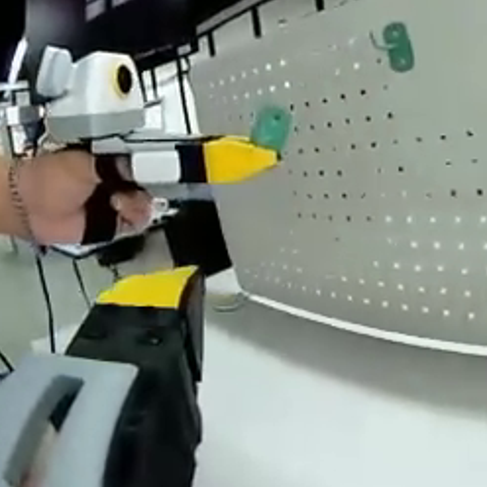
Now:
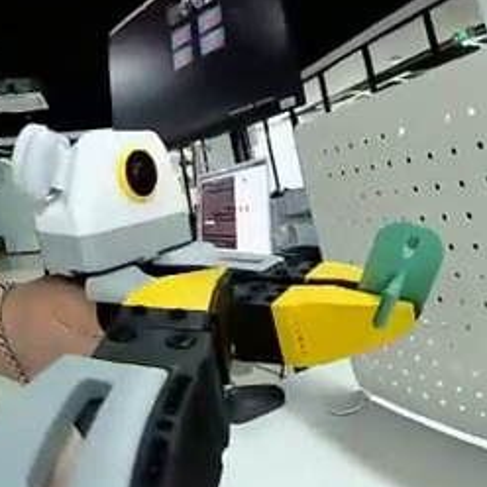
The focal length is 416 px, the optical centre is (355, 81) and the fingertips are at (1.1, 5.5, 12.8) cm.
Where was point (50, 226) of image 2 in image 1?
[63, 111]
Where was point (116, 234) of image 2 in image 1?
[109, 116]
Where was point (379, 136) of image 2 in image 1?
[265, 67]
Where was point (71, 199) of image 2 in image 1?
[85, 91]
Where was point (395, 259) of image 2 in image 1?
[267, 126]
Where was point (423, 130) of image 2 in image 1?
[297, 62]
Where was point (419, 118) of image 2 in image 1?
[287, 57]
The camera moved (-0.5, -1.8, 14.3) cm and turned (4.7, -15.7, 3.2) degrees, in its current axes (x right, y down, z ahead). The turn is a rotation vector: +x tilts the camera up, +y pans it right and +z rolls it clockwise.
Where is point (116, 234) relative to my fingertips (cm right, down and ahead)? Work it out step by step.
Match in image 1: (109, 116)
Lens distortion: too large to triangulate
Depth ~ 15.4 cm
Right of the camera ~ -10.6 cm
Down from the camera ~ 6.8 cm
Offset = (right, down, depth) - fingertips = (-10.6, 6.8, 15.4) - (1.1, 5.5, 12.8) = (-11.7, 1.3, 2.6) cm
Between the fingers? no
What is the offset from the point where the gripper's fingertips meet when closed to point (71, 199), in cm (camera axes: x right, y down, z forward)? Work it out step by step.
Match in image 1: (85, 91)
Lens distortion: too large to triangulate
Depth ~ 14.4 cm
Right of the camera ~ -12.3 cm
Down from the camera ~ 5.1 cm
Offset = (right, down, depth) - fingertips = (-12.3, 5.1, 14.4) - (1.1, 5.5, 12.8) = (-13.4, -0.4, 1.6) cm
Between the fingers? no
